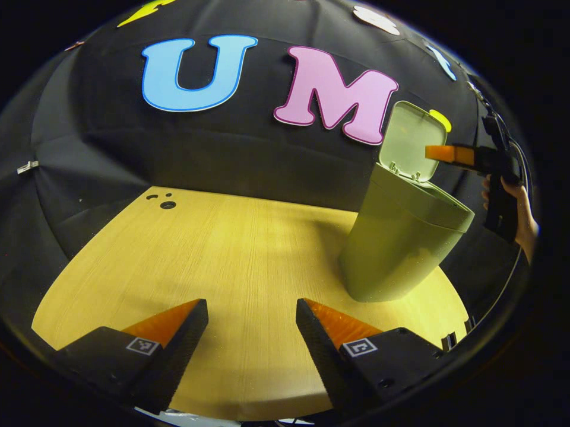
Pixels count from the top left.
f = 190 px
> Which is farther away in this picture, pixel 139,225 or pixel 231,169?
The farther one is pixel 231,169.
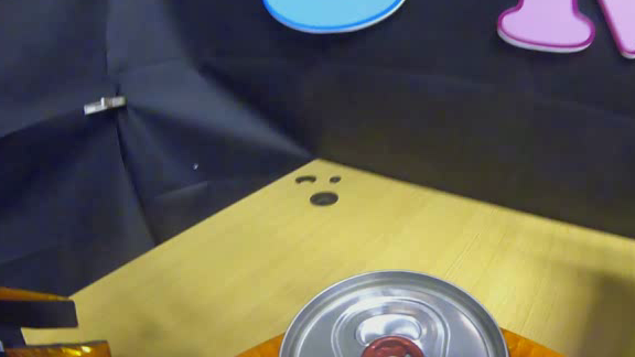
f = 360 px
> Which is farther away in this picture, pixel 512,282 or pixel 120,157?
The farther one is pixel 120,157.
